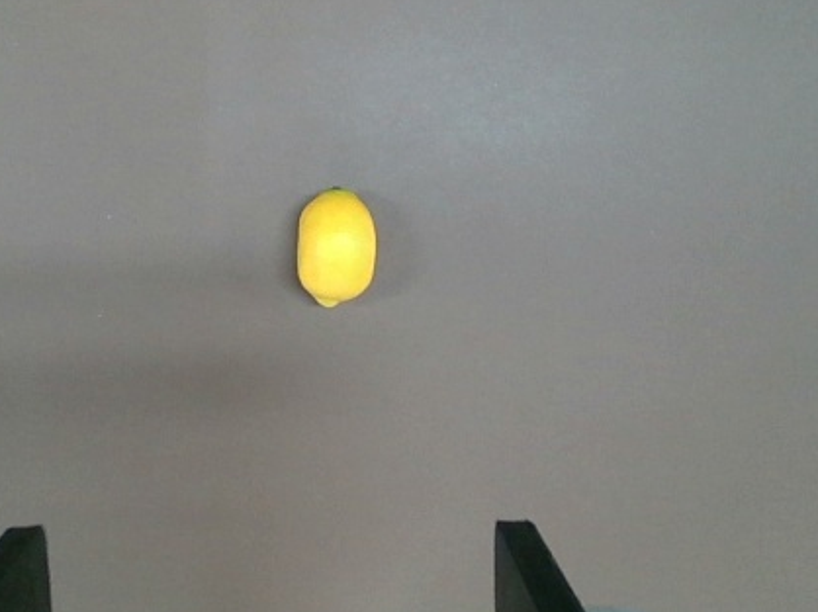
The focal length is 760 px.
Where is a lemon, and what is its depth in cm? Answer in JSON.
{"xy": [337, 249], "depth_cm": 55.8}
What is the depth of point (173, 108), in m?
0.612
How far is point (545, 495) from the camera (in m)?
0.647
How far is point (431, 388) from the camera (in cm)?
63.8
